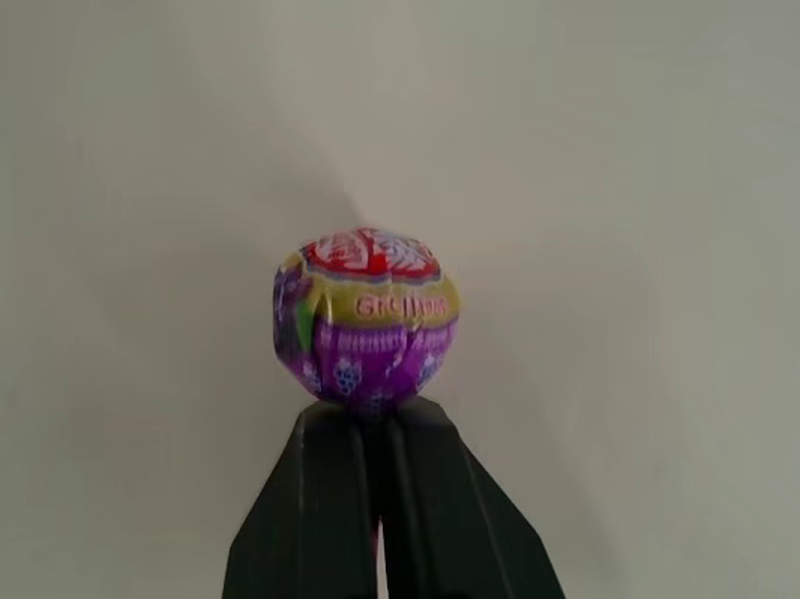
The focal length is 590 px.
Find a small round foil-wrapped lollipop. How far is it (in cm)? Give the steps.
Position in the image: (365, 299)
Opposite edges: (275, 288), (448, 346)
Span in the image = sqrt((448 - 275)^2 + (346 - 288)^2) = 182 px
Physical span: about 2.7 cm
Depth = focal length * physical span / span in the image = 590 * 2.7 / 182 = 8.8 cm
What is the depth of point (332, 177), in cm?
11.7
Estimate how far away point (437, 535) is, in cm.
6.4
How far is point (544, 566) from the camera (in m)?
0.064
